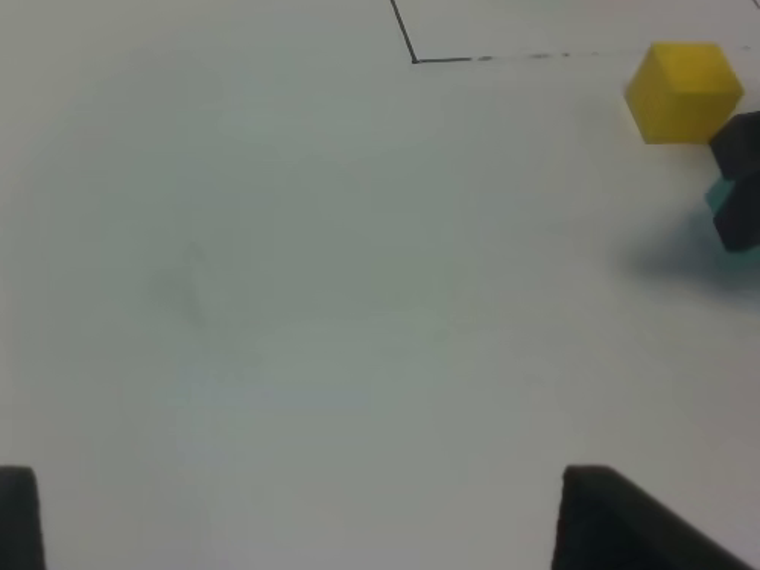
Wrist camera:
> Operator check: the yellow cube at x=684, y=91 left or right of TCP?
Relative to the gripper, the yellow cube at x=684, y=91 is on the right.
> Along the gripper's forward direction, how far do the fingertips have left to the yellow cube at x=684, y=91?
To be level with the yellow cube at x=684, y=91, the gripper must still advance 0.371 m.
